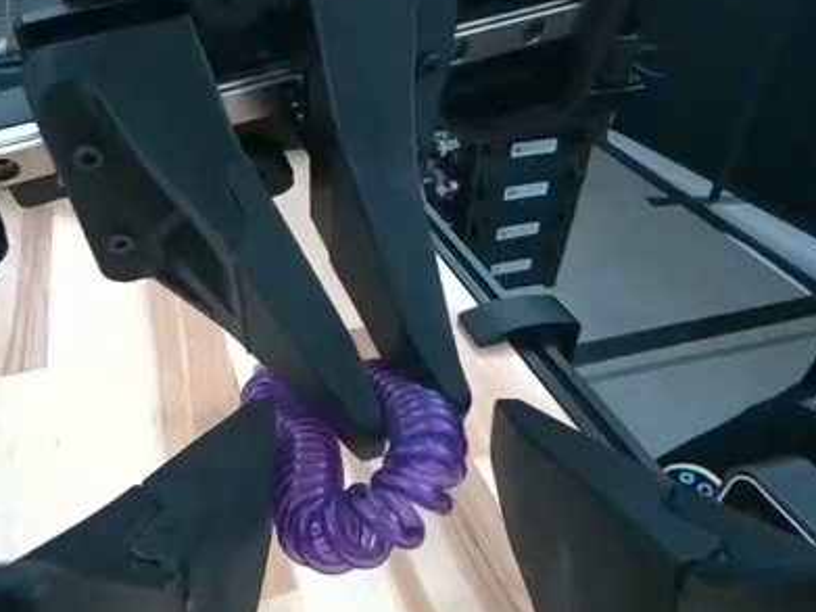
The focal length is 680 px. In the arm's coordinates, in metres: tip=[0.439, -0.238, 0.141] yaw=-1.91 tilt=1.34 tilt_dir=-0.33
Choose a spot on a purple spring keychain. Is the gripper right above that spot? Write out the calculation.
Purple spring keychain: at (353, 498)
Where the gripper would land: (390, 434)
Error right in the picture ≈ -0.006 m
Error up in the picture ≈ -0.016 m
Picture right, in the arm's axes = (cos(yaw), sin(yaw)) = (cos(-1.91), sin(-1.91)) = (-0.333, -0.943)
Picture up, in the arm's axes = (-sin(yaw), cos(yaw)) = (0.943, -0.333)
Move = error right × picture right + error up × picture up = -0.006 × (-0.333, -0.943) + (-0.016) × (0.943, -0.333) = (-0.013, 0.011) m
Target = tip + move = (0.439, -0.238) + (-0.013, 0.011) = (0.426, -0.227) m
Distance to move = √((-0.013)² + 0.011²) = 0.017 m
Lined up (within 0.02 m)? 0.017 < 0.02, so yes
